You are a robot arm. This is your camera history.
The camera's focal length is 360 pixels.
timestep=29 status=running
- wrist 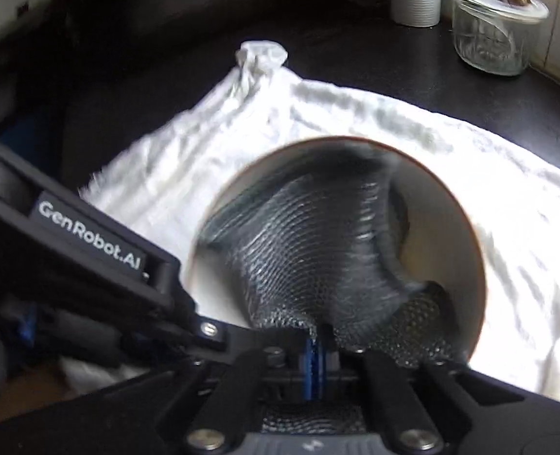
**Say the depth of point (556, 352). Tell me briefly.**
The range from the camera to point (556, 352) is 137 millimeters.

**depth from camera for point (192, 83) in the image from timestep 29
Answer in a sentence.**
Point (192, 83) in the image from timestep 29 sits 369 millimeters from the camera.

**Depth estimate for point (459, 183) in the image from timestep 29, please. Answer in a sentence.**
Along the camera's viewing axis, point (459, 183) in the image from timestep 29 is 219 millimeters out.

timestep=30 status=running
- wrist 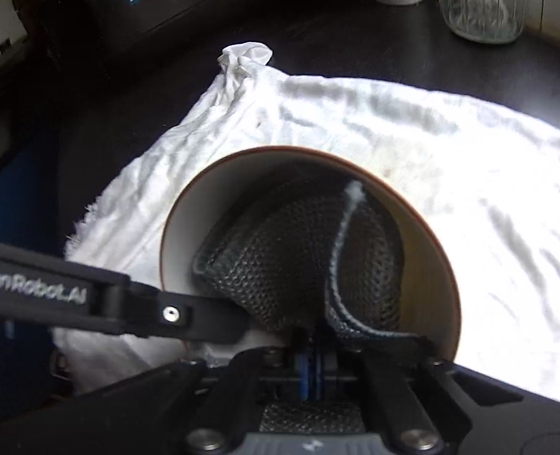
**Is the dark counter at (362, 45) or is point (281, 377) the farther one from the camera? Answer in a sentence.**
Comparing how far the dark counter at (362, 45) and point (281, 377) are from the camera, the farther is the dark counter at (362, 45).

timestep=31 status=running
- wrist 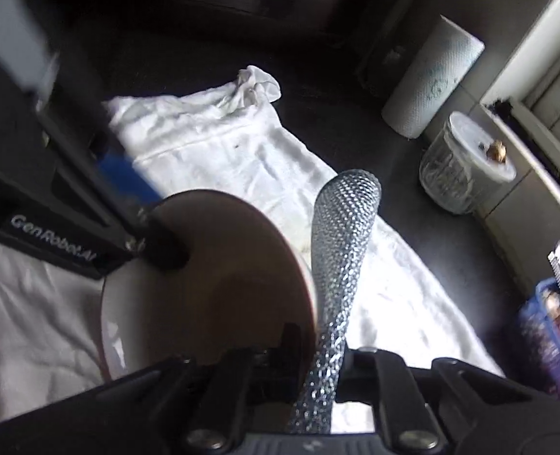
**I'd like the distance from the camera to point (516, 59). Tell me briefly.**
The distance between the lens and point (516, 59) is 366 millimeters.

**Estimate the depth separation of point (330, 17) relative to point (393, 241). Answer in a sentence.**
The distance from the camera to point (330, 17) minus the distance to point (393, 241) comes out to 161 millimeters.

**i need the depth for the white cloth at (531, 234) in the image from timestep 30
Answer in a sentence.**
Along the camera's viewing axis, the white cloth at (531, 234) in the image from timestep 30 is 156 millimeters out.

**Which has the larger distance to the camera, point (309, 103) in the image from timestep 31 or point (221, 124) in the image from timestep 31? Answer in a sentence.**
Of point (309, 103) in the image from timestep 31 and point (221, 124) in the image from timestep 31, the more remote from the camera is point (309, 103) in the image from timestep 31.

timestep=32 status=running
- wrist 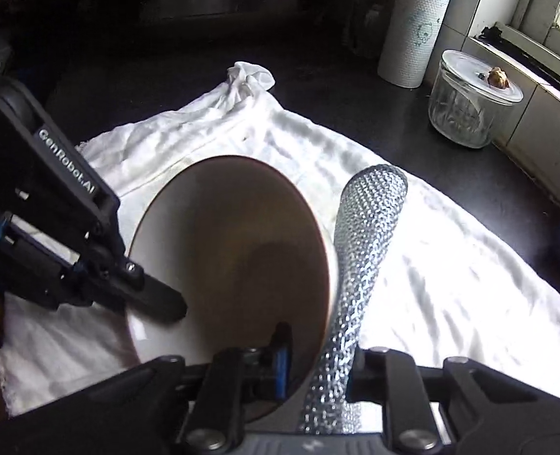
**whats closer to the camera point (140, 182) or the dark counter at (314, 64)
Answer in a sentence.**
Between the dark counter at (314, 64) and point (140, 182), the nearer to the camera turns out to be point (140, 182).

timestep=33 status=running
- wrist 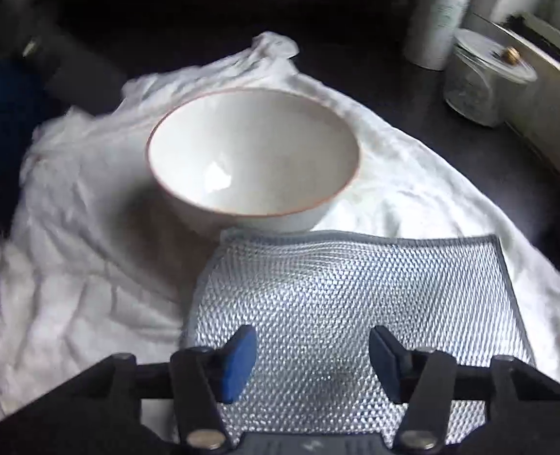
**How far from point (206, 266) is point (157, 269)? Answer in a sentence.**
In the real scene, point (157, 269) and point (206, 266) are separated by 29 millimeters, point to point.

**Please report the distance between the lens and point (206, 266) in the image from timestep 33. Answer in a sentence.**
From where the picture was taken, point (206, 266) in the image from timestep 33 is about 197 millimeters away.

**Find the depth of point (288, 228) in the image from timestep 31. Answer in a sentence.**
The scene depth at point (288, 228) in the image from timestep 31 is 272 millimeters.

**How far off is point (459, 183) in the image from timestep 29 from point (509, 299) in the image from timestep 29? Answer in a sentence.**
The direct distance between point (509, 299) in the image from timestep 29 and point (459, 183) in the image from timestep 29 works out to 88 millimeters.

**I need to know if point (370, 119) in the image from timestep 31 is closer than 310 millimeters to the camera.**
no

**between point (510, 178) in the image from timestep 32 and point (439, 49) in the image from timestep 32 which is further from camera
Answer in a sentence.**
In terms of distance to the camera, between point (510, 178) in the image from timestep 32 and point (439, 49) in the image from timestep 32 the larger belongs to point (439, 49) in the image from timestep 32.

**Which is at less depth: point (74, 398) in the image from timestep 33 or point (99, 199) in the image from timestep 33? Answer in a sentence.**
Between point (74, 398) in the image from timestep 33 and point (99, 199) in the image from timestep 33, the lens is nearest to point (74, 398) in the image from timestep 33.

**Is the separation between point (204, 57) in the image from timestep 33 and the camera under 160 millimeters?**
no

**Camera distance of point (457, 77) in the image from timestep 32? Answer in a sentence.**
Point (457, 77) in the image from timestep 32 has a depth from the camera of 320 millimeters.

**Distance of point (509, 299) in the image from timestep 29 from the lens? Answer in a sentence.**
The distance from the camera to point (509, 299) in the image from timestep 29 is 165 millimeters.

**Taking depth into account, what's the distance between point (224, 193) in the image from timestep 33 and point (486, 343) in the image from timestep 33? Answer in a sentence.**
Taking depth into account, point (224, 193) in the image from timestep 33 and point (486, 343) in the image from timestep 33 are 182 millimeters apart.

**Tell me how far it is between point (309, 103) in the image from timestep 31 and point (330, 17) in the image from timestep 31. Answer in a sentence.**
distance from point (309, 103) in the image from timestep 31 to point (330, 17) in the image from timestep 31 is roughly 162 millimeters

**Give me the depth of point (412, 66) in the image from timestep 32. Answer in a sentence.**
The z-distance from the camera to point (412, 66) in the image from timestep 32 is 436 millimeters.

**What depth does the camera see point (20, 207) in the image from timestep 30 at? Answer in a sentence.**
Relative to the camera, point (20, 207) in the image from timestep 30 sits at a depth of 390 millimeters.

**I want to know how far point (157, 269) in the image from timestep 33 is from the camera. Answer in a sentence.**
The scene depth at point (157, 269) in the image from timestep 33 is 198 millimeters.

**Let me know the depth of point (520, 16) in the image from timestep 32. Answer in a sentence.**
The depth of point (520, 16) in the image from timestep 32 is 370 millimeters.

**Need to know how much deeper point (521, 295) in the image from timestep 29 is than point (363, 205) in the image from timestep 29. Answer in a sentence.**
Point (521, 295) in the image from timestep 29 is farther from the camera than point (363, 205) in the image from timestep 29 by 52 millimeters.

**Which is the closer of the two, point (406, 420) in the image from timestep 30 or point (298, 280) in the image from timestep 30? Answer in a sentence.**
Between point (406, 420) in the image from timestep 30 and point (298, 280) in the image from timestep 30, the one closer to the camera is point (406, 420) in the image from timestep 30.

